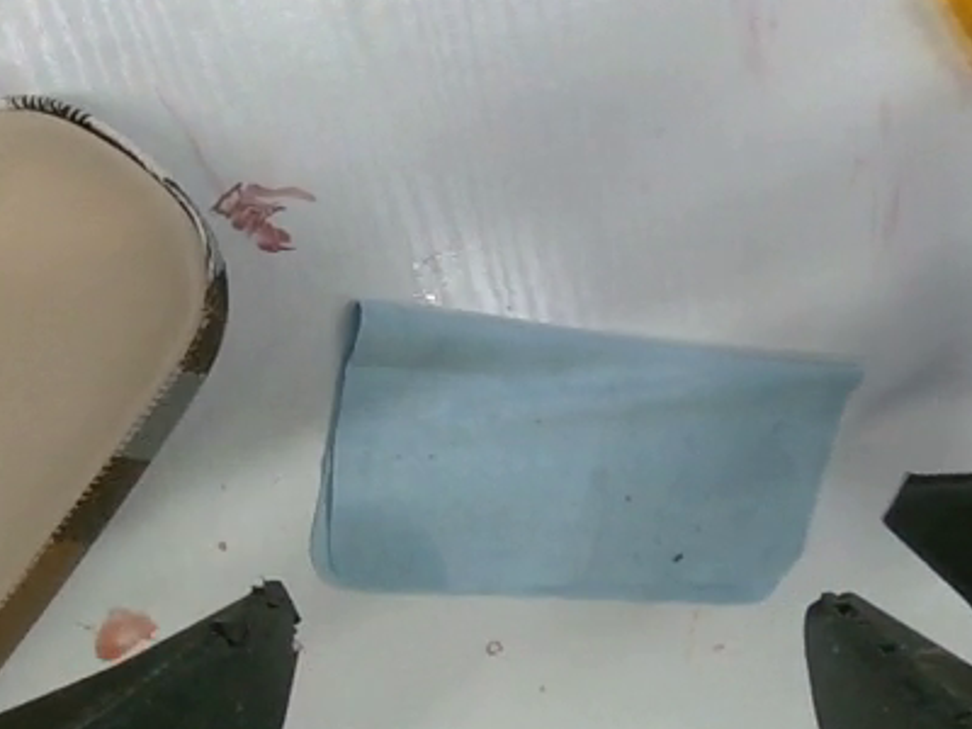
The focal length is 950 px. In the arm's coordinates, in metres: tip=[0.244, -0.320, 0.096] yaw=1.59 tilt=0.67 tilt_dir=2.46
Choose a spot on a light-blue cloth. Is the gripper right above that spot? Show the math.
Light-blue cloth: at (509, 458)
Going straight down, the gripper lands at: (407, 464)
Error right in the picture: about 0.024 m
Error up in the picture: about -0.002 m
Picture right, in the arm's axes = (cos(yaw), sin(yaw)) = (cos(1.59), sin(1.59)) = (-0.019, 1.000)
Picture up, in the arm's axes = (-sin(yaw), cos(yaw)) = (-1.000, -0.019)
Move = error right * picture right + error up * picture up = 0.024 * (-0.019, 1.000) + (-0.002) * (-1.000, -0.019) = (0.002, 0.024) m
Goal = tip + move = (0.244, -0.320) + (0.002, 0.024) = (0.246, -0.296) m
Length of the move = sqrt(0.002^2 + 0.024^2) = 0.024 m
Lined up (within 0.02 m)? 0.024 >= 0.02, so no
